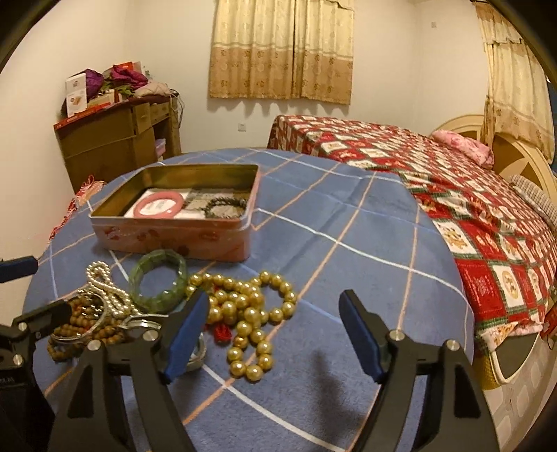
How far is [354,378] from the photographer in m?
0.11

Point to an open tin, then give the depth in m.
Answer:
(174, 236), 0.189 m

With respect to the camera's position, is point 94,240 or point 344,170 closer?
point 94,240

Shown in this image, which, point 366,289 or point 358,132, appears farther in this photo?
point 358,132

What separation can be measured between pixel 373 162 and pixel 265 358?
20.90 inches

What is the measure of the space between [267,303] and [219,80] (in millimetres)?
2194

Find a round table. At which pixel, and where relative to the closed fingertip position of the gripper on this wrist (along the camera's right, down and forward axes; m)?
[348,222], offset (0.098, -0.055, 0.133)

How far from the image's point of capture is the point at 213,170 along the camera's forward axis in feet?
0.98

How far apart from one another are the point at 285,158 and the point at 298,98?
199.6cm

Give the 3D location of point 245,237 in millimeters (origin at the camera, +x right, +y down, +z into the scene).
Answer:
(-24, 0, 194)

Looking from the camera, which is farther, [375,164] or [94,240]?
[375,164]

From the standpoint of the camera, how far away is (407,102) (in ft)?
6.40

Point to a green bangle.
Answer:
(158, 280)

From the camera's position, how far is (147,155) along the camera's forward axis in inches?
43.55

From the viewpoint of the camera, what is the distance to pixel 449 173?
568 millimetres

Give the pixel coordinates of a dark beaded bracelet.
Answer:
(225, 207)

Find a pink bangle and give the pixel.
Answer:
[158, 205]

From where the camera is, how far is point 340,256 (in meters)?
0.21

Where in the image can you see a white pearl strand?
(104,289)

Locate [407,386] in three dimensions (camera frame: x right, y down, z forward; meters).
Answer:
(0.042, 0.047, 0.044)

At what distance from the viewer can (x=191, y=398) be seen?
10.0cm

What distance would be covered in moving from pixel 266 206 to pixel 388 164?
15.18 inches

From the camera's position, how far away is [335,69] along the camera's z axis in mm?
1658
